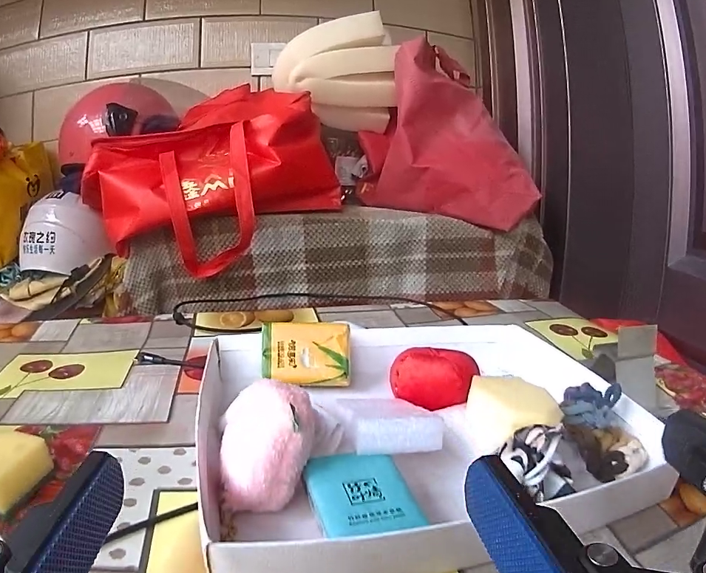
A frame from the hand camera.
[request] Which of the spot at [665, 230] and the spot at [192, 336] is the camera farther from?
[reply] the spot at [665, 230]
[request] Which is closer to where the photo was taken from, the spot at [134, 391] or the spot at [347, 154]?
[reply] the spot at [134, 391]
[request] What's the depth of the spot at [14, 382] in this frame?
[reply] 35.3 cm
